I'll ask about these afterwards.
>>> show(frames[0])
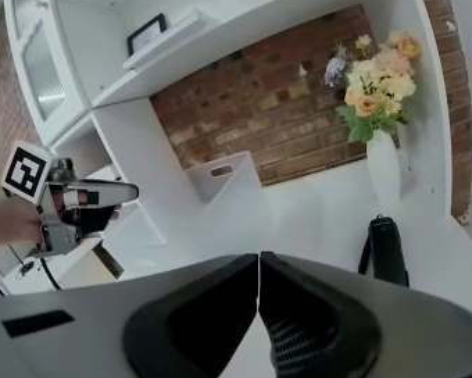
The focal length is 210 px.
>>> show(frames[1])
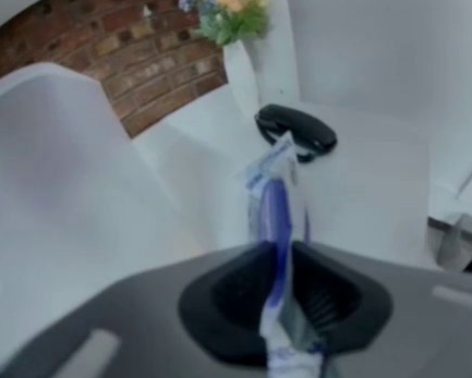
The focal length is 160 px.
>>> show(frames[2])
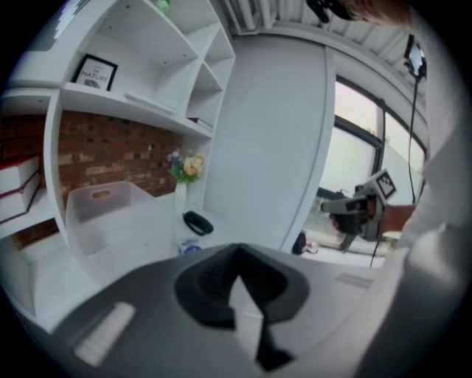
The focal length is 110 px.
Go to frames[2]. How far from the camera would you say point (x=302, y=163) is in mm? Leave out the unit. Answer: 830
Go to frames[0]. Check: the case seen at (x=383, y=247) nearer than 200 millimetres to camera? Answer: No
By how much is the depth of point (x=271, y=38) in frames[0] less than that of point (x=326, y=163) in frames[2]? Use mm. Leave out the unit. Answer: 524
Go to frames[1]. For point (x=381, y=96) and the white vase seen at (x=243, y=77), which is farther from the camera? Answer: white vase seen at (x=243, y=77)
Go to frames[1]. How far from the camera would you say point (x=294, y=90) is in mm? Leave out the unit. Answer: 404
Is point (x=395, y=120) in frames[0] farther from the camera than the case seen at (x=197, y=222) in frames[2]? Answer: No
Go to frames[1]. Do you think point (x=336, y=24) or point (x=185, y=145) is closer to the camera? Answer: point (x=336, y=24)
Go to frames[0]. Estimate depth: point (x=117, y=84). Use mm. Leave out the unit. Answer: 392
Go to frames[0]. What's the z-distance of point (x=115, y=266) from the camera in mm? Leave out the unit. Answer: 1329
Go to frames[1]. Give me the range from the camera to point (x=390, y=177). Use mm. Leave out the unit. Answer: 189
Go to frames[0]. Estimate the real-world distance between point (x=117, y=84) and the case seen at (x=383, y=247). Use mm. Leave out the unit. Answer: 623
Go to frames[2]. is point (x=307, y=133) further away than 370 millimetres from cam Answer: Yes
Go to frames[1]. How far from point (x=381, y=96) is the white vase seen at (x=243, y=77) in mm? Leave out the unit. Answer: 367
